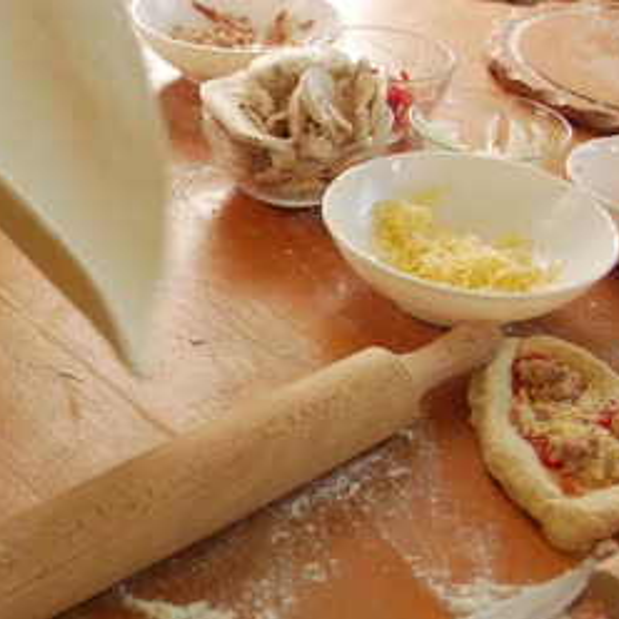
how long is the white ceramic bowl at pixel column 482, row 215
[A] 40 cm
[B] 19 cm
B
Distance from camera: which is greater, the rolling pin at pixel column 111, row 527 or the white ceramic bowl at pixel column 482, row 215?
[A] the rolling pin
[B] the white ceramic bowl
B
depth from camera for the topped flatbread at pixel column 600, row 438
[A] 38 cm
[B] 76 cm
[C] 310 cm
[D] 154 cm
B
